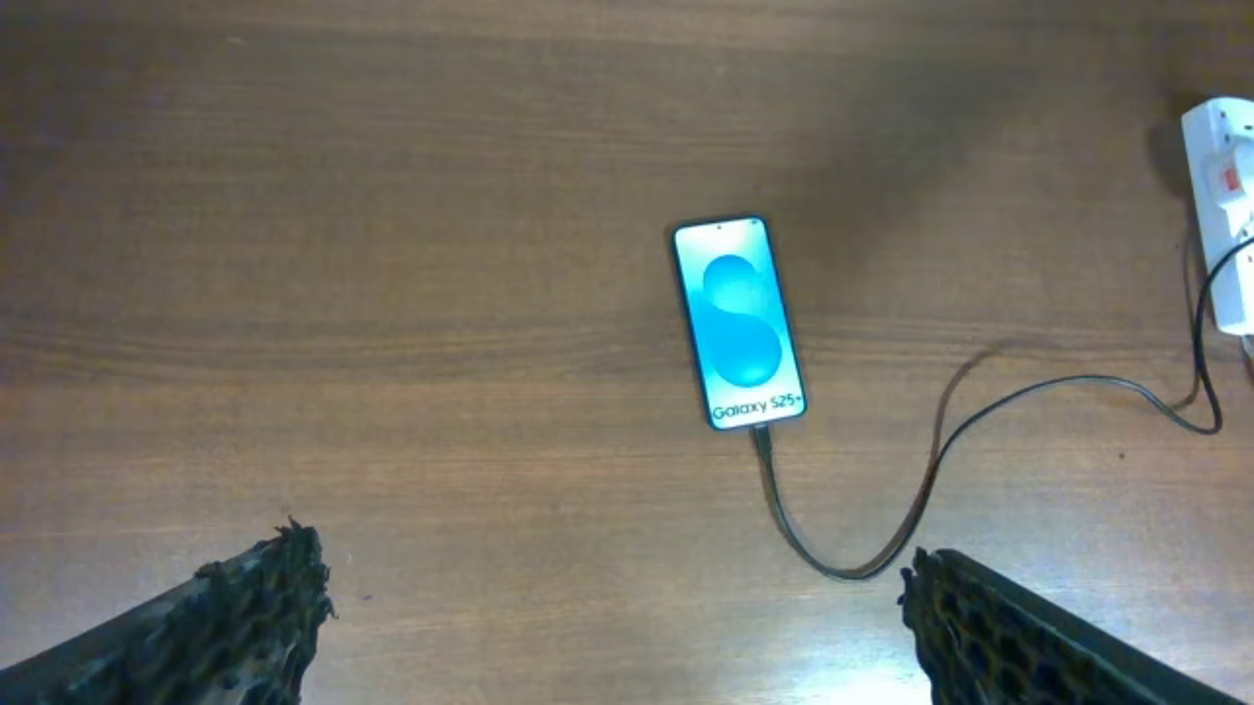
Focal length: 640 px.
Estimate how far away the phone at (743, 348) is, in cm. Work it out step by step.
Real span: about 16.0 cm
Endpoints: (718, 219), (759, 423)
Span in pixels = sqrt((759 - 718)^2 + (423 - 219)^2) = 208 px
Distance from the camera = focal length * real span / span in pixels = 640 * 16.0 / 208 = 49.2 cm
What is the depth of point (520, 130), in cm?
49.8
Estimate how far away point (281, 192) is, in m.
0.467
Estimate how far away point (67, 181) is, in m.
0.450
